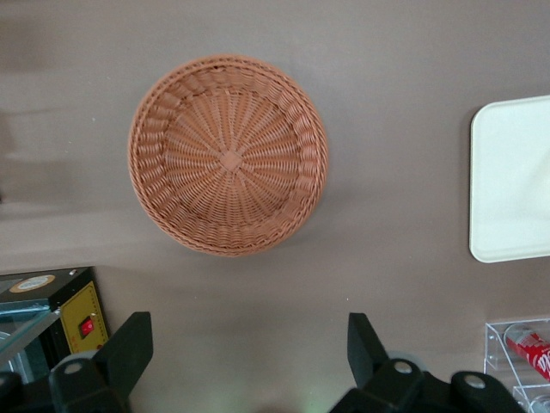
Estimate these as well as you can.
[request] How far into the scene is the spot at pixel column 200, row 126, counting from the camera? Answer in inches.
[reply] 20.6 inches
[request] Which is more close to camera, the spot at pixel column 94, row 355 or the spot at pixel column 56, row 350?
[reply] The spot at pixel column 94, row 355
[request] Which of the spot at pixel column 340, row 358 and the spot at pixel column 372, row 55 is the camera farther from?
[reply] The spot at pixel column 340, row 358
[request] How far into the scene is the basket located at column 229, row 155, counting from the camera? Answer in inches.
[reply] 21.0 inches
[request] How far does the spot at pixel column 403, row 204 lie from the point of view of this shot? Answer in inches.
[reply] 22.0 inches
[request] How far apart, point to point, are the basket located at column 229, row 155 and the spot at pixel column 200, row 126? Answer in inches.
[reply] 2.4 inches
